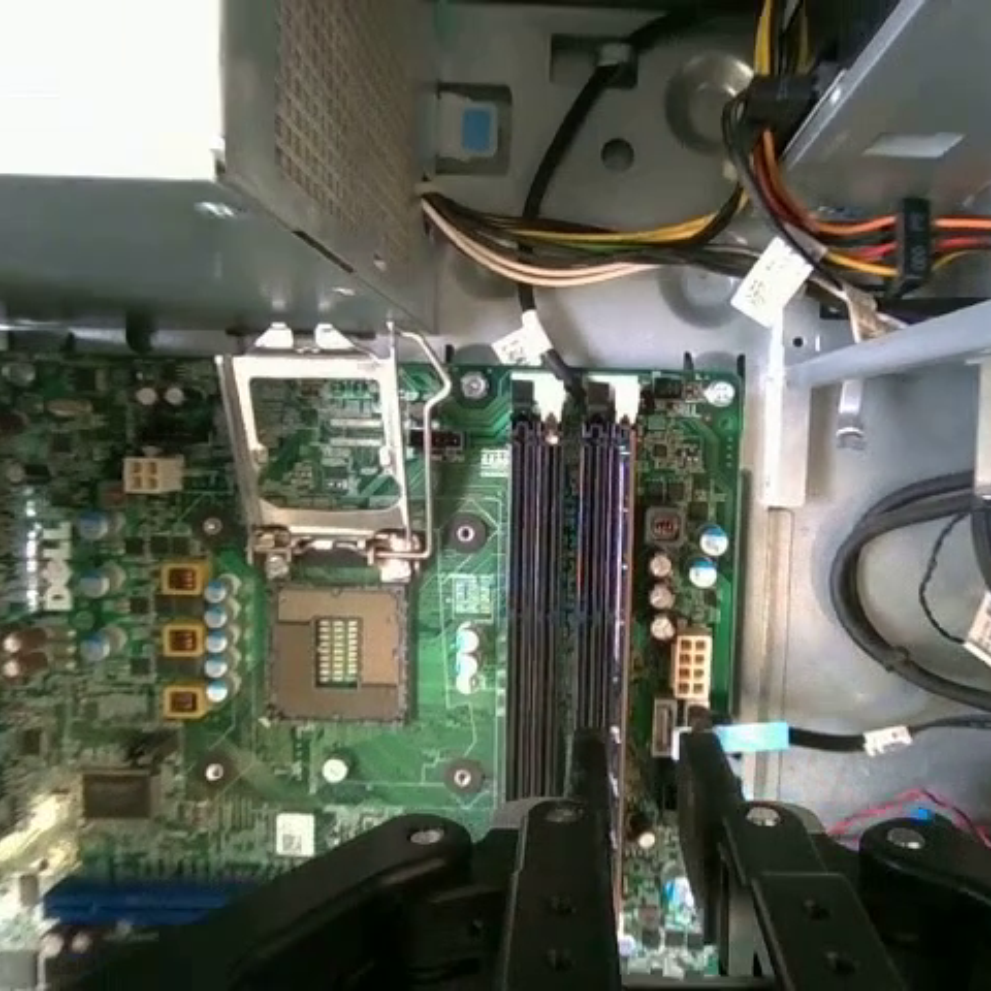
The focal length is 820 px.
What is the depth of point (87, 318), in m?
0.23
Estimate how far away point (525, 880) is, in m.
0.09
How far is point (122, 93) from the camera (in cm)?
9.4
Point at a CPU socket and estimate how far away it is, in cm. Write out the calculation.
Pixel: (343, 661)
Opposite edges: (271, 652), (407, 655)
Size in pixels = √((407 - 271)² + (655 - 652)²) = 136 px
Real size ≈ 4.0 cm
Depth = focal length × real size / size in pixels = 820 × 4.0 / 136 = 24.1 cm
